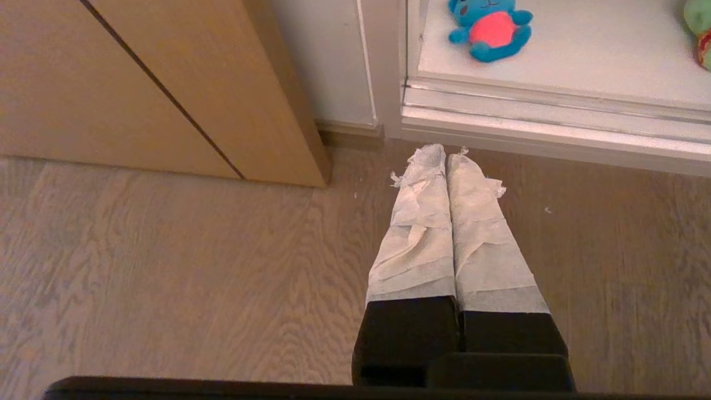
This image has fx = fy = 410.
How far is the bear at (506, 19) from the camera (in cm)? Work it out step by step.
Real size ≈ 13.9 cm
Edges: (457, 23), (533, 17)
Size in pixels = √((533 − 457)² + (23 − 17)²) = 76 px
Distance from the camera = focal length × real size ÷ size in pixels = 410 × 13.9 ÷ 76 = 75.0 cm
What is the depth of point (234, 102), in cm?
51.6
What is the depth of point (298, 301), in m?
0.69
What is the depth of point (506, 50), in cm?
75.1
